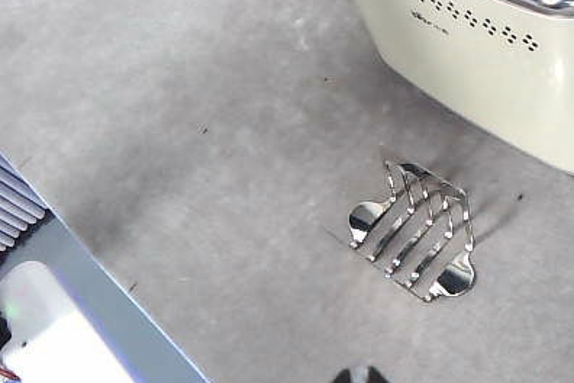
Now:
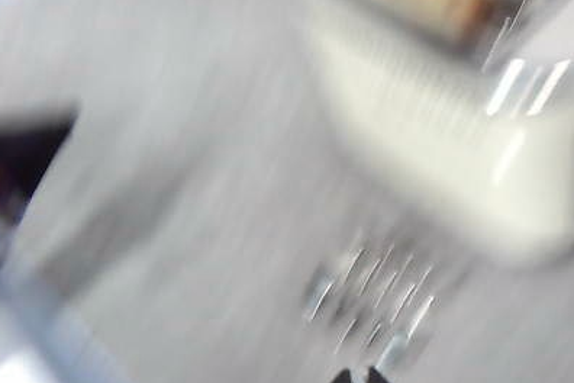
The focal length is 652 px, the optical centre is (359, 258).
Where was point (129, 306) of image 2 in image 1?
[170, 250]
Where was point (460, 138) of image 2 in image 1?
[508, 48]
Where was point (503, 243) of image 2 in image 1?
[560, 163]
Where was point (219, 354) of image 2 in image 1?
[262, 296]
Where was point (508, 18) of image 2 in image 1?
out of view
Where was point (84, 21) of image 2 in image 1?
out of view
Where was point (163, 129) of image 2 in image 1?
[190, 61]
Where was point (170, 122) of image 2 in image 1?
[197, 53]
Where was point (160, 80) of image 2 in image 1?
[184, 8]
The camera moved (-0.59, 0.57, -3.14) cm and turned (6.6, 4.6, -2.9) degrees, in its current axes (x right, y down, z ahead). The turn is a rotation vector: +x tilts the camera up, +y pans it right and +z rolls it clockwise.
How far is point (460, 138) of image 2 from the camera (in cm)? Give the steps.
Match in image 1: (508, 48)
Lens distortion: small
Without the rotation = (508, 48) rotated by (-6.6, -4.6, 2.9) degrees = (458, 137)
Disparity in x = 458 - 460 = -2 px, too small to triangulate
Estimated depth ≈ 41.7 cm
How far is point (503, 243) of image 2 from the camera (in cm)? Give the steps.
Match in image 1: (560, 163)
Lens distortion: small
Without the rotation = (560, 163) rotated by (-6.6, -4.6, 2.9) degrees = (505, 249)
Disparity in y = 249 - 243 = 6 px, too small to triangulate
Estimated depth ≈ 49.0 cm
